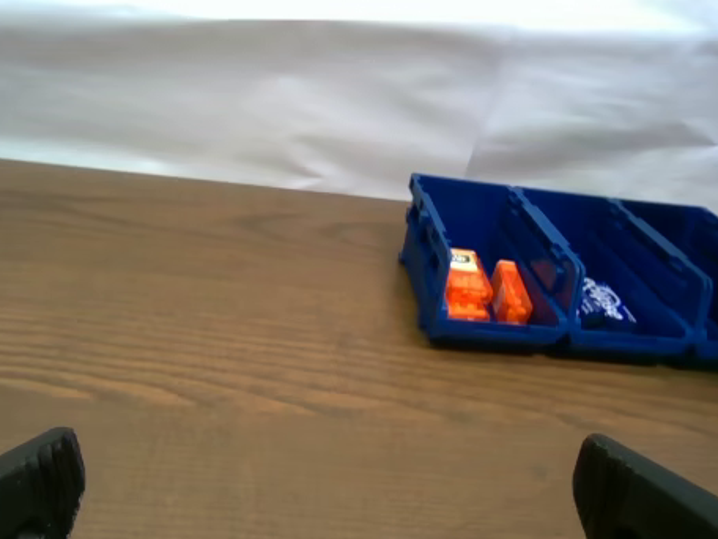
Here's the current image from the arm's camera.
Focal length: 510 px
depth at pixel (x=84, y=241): 455 millimeters.
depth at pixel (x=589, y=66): 586 millimeters.
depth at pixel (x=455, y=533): 272 millimeters.
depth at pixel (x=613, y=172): 649 millimeters.
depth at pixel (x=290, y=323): 403 millimeters.
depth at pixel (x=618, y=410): 379 millimeters.
